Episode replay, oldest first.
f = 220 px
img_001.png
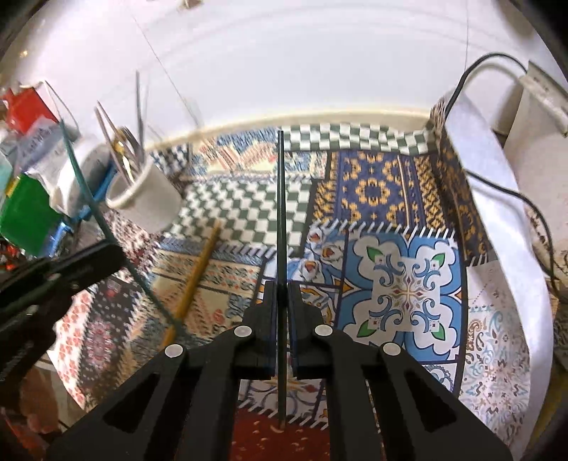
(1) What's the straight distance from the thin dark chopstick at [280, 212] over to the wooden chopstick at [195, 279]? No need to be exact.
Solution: 6 in
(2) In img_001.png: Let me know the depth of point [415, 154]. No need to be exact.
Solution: 10 in
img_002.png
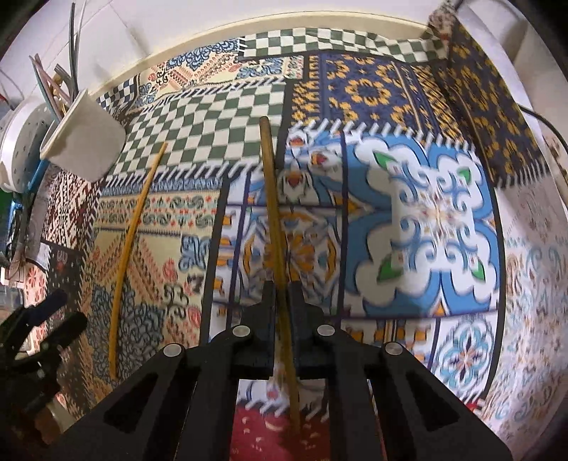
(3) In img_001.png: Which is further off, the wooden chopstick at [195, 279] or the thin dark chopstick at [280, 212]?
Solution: the wooden chopstick
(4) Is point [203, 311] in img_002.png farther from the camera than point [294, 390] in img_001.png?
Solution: no
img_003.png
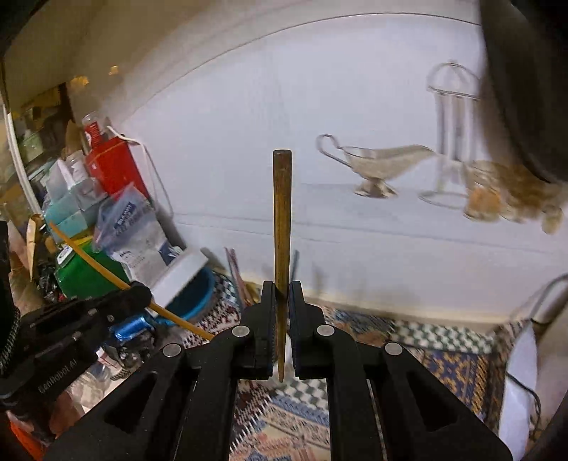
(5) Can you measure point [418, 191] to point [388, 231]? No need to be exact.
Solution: 3 in
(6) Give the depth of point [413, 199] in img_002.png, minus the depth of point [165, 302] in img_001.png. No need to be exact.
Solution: -5 in
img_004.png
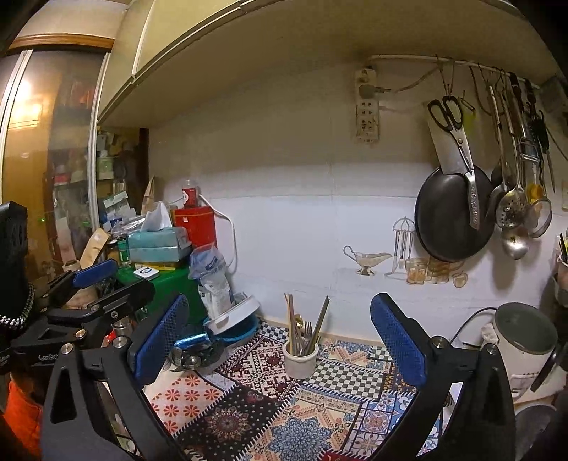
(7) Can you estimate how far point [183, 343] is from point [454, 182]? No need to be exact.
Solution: 32 in
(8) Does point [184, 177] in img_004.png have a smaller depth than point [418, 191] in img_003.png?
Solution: no
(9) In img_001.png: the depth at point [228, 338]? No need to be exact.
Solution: 3 in
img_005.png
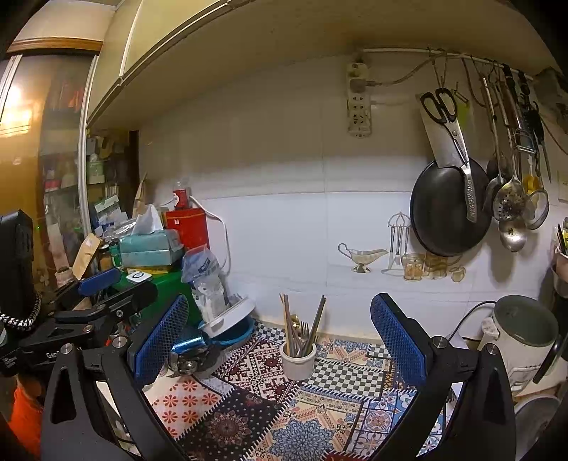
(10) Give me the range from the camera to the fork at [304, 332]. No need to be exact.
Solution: 21 in
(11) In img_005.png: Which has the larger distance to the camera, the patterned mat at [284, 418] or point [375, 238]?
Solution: point [375, 238]
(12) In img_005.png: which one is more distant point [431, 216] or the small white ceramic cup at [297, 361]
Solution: the small white ceramic cup at [297, 361]
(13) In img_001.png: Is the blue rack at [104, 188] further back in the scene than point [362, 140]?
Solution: yes
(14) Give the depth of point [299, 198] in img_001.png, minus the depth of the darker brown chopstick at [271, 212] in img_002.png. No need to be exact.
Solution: 5 in
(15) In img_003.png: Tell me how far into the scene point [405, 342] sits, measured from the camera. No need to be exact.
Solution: 12 in
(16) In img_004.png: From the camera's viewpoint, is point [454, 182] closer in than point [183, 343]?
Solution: yes
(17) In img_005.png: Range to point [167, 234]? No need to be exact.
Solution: 24 in
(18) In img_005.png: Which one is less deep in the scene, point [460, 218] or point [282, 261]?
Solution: point [460, 218]
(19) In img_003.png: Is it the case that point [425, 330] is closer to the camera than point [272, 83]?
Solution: no
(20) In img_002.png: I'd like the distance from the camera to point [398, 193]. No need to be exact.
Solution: 5 in
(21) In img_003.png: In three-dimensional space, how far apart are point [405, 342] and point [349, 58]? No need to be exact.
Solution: 17 in
